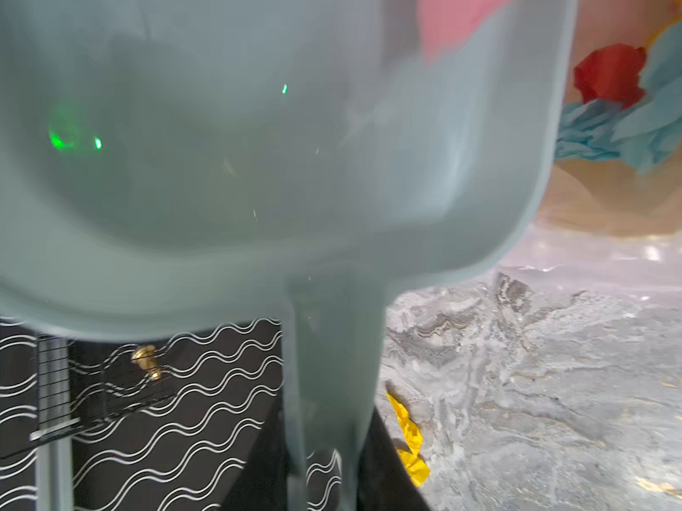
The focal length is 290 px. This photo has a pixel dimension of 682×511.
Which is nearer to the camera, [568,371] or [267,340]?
[568,371]

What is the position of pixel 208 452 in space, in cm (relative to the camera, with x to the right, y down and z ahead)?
(-21.5, 29.4, 46.6)

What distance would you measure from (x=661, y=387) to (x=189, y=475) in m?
0.573

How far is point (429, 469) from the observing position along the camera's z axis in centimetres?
42.9

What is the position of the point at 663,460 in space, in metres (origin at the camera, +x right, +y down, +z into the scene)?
(0.280, 0.166, 0.277)

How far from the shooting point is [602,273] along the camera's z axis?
0.292 m

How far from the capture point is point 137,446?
40.7 cm

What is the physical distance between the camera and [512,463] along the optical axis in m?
0.358

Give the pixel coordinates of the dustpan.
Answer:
(234, 154)

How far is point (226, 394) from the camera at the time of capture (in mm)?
512

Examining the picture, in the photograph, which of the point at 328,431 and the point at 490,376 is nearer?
the point at 328,431

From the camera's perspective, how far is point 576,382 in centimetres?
31.2

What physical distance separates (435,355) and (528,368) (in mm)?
109

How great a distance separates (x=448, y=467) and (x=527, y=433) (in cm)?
12.3

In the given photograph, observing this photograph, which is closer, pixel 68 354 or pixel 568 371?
pixel 568 371

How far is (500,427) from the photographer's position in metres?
0.364

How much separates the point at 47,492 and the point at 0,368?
0.148 m

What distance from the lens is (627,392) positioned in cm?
28.8
